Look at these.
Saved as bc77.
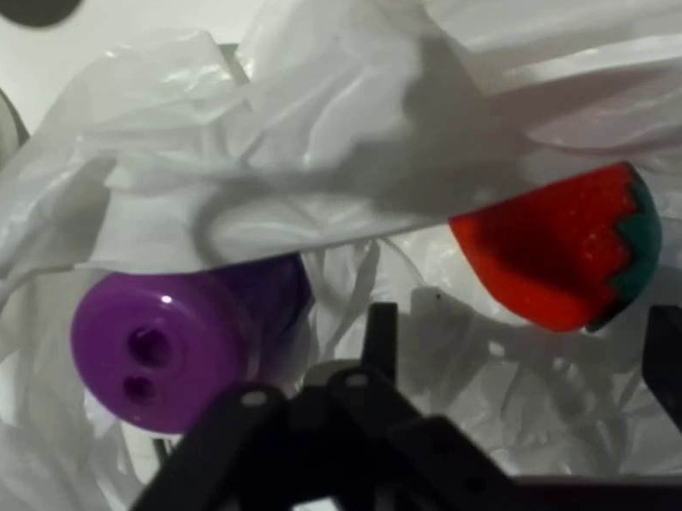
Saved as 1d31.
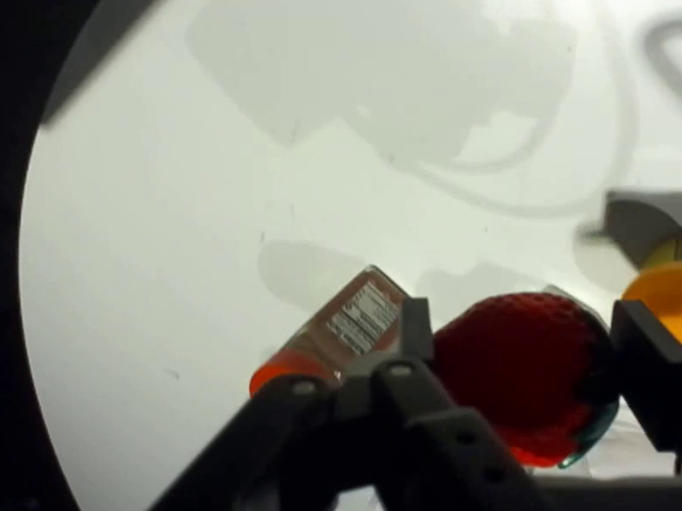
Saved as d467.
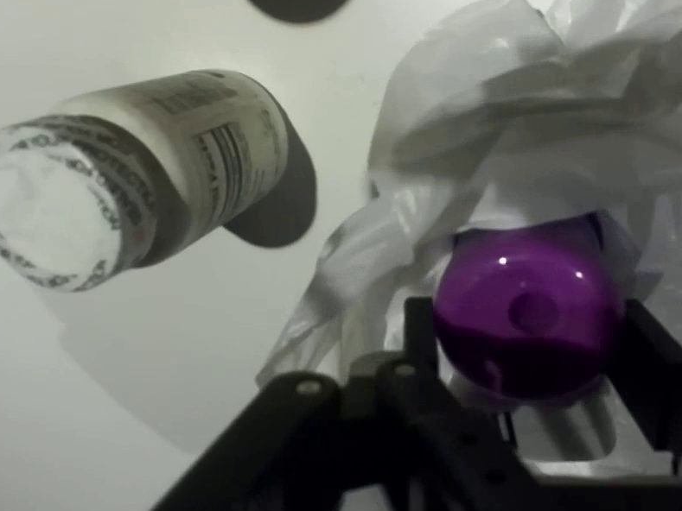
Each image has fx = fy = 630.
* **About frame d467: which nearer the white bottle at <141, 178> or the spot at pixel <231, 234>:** The white bottle at <141, 178>.
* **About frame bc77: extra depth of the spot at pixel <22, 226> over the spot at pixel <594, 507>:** 6 cm.
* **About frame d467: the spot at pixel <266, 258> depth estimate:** 24 cm.
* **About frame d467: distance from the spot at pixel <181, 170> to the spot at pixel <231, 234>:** 8 cm.
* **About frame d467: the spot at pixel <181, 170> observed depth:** 16 cm.
